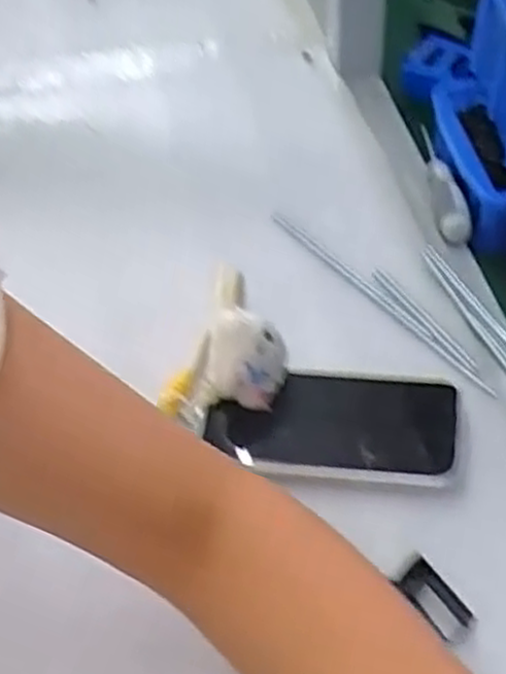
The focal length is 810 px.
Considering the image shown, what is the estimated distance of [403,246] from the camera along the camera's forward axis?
570 mm

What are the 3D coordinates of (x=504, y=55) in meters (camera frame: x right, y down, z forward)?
(0.162, -0.180, 0.527)

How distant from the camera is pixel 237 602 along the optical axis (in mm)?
309

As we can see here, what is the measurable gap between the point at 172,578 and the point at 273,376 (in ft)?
0.53

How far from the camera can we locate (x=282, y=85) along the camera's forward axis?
2.270ft

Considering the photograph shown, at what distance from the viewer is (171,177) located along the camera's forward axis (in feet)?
2.11

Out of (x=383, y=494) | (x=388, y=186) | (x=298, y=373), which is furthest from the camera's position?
(x=388, y=186)

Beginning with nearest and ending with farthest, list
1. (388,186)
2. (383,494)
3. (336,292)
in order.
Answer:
(383,494) < (336,292) < (388,186)

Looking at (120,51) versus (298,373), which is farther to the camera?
(120,51)

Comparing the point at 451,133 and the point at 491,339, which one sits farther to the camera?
the point at 451,133

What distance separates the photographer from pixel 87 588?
34.8cm

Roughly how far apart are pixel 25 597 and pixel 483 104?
17.93 inches

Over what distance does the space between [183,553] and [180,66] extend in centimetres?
52.4

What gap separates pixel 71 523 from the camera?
320 mm

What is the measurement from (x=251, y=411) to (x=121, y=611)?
0.493ft

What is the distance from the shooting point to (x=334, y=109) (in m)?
0.66

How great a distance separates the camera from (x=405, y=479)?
42.9 centimetres

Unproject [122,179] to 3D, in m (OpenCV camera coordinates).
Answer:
(-0.100, -0.121, 0.657)

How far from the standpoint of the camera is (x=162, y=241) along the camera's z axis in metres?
0.64

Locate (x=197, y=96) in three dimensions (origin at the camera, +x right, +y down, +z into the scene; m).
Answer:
(-0.045, -0.202, 0.717)

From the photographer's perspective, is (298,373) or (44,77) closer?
(298,373)

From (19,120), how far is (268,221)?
216 millimetres

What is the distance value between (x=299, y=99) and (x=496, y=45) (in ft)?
0.61
